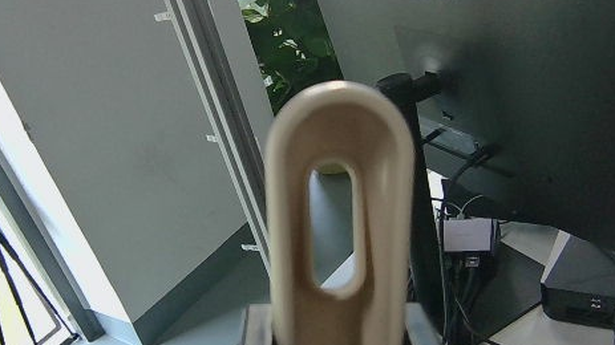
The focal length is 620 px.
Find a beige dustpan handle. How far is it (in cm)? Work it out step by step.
Position in the image: (339, 337)
Edge pixels: (271, 291), (405, 291)
Size in the image = 405 - 271 = 134 px
Physical size ≈ 2.9 cm
Distance from the camera = focal length · physical size / size in the image = 620 · 2.9 / 134 = 13.4 cm
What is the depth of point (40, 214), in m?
1.921
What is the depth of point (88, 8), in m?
1.687
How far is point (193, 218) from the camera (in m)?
2.101
